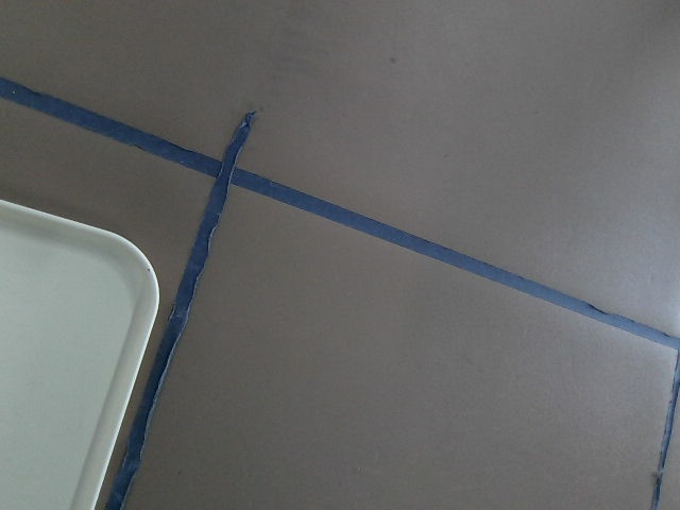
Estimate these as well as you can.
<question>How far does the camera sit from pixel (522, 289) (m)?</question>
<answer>The depth is 0.358 metres.</answer>
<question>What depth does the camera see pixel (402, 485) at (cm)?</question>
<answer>Its depth is about 31.6 centimetres.</answer>
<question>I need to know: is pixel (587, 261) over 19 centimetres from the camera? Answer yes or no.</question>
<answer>Yes</answer>
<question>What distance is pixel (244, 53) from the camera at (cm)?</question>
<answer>I'd estimate 28.9 centimetres.</answer>
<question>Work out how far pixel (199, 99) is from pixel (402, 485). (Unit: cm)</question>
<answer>Close to 26.6 centimetres.</answer>
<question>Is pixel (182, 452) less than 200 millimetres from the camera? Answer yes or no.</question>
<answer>No</answer>
